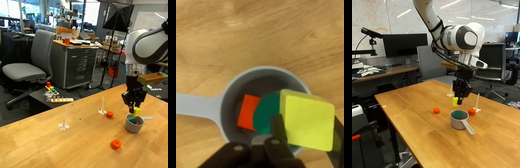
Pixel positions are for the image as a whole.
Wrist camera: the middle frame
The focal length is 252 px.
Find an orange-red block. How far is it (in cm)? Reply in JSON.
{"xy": [248, 111], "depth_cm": 24.3}
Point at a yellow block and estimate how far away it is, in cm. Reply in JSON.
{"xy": [309, 119], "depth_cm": 14.6}
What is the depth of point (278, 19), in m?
0.275
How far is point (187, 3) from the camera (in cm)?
28.0
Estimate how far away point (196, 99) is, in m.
0.225
